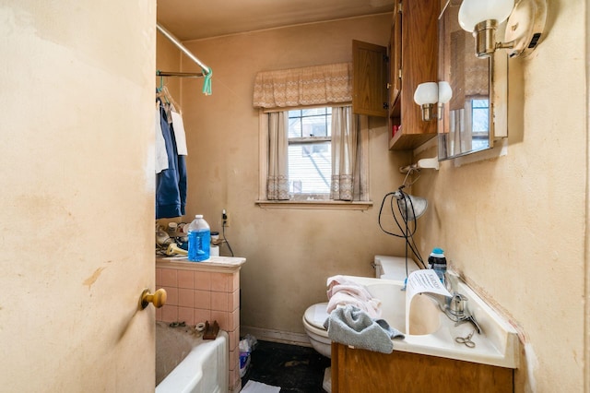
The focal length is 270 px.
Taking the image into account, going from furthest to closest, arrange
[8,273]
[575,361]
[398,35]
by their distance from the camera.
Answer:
1. [398,35]
2. [575,361]
3. [8,273]

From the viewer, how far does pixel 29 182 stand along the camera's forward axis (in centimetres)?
44

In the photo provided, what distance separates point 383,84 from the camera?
1942 mm

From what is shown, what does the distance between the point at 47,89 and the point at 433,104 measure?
131cm

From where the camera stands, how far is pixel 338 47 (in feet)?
7.11

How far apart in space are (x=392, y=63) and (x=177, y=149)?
1.49m

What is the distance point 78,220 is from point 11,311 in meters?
0.17

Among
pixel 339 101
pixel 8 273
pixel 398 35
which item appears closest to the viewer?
pixel 8 273

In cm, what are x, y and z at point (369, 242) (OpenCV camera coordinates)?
(59, 37, 213)

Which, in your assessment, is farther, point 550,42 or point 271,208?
point 271,208

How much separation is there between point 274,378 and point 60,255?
5.80 feet

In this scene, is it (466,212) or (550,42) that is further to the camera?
(466,212)

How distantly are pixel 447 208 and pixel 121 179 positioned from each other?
4.29 feet

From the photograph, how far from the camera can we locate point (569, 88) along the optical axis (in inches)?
21.2

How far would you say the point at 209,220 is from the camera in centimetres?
243

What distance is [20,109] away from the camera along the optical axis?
421mm

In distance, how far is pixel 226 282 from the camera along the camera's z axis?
164 cm

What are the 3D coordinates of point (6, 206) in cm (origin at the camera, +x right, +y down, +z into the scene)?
(-44, 1, 40)

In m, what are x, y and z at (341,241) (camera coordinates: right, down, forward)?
(0.38, 0.37, 2.17)

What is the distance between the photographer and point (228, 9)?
6.82 ft

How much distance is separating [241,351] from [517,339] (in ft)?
5.53

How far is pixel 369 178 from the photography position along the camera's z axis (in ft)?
7.02

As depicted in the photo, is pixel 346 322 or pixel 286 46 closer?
pixel 346 322
